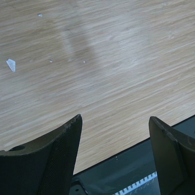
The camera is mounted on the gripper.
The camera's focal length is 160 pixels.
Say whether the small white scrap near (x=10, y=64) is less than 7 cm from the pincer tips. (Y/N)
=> N
